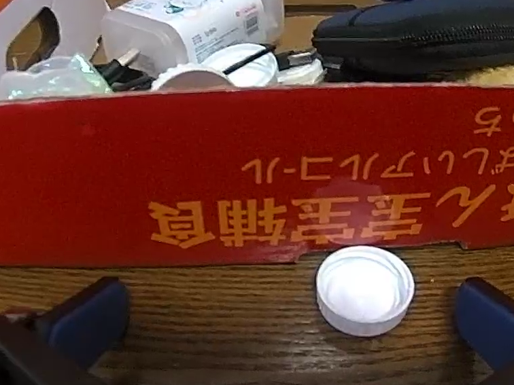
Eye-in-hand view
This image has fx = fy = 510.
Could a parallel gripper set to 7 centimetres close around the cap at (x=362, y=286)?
Yes.
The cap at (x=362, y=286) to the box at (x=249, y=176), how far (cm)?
4.8 centimetres.
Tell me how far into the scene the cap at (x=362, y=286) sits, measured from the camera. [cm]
14.9 centimetres.
